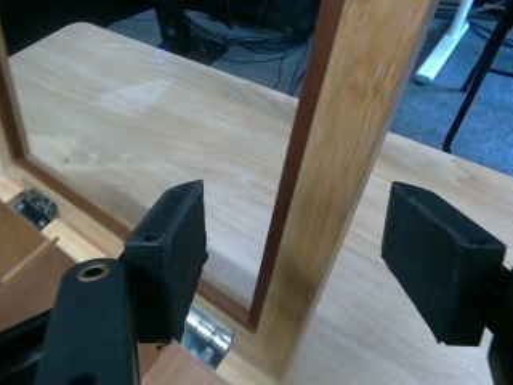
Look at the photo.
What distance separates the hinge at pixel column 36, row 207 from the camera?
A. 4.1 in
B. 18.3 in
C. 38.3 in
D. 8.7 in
D
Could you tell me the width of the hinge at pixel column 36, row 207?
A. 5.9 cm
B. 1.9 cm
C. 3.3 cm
B
